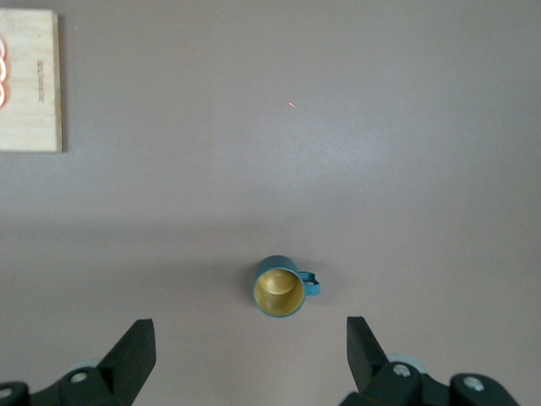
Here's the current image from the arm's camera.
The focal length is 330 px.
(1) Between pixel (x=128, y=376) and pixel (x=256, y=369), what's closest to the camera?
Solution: pixel (x=128, y=376)
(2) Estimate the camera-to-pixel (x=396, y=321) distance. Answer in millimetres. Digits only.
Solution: 606
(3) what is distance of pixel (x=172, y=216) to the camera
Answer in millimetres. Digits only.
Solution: 598
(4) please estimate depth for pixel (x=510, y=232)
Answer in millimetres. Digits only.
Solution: 591
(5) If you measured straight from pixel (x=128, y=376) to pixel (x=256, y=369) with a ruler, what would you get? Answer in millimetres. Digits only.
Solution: 552
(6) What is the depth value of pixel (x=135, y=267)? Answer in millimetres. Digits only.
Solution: 605
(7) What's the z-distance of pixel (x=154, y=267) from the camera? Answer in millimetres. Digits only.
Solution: 604
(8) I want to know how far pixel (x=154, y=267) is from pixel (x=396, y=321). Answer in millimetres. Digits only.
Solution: 462
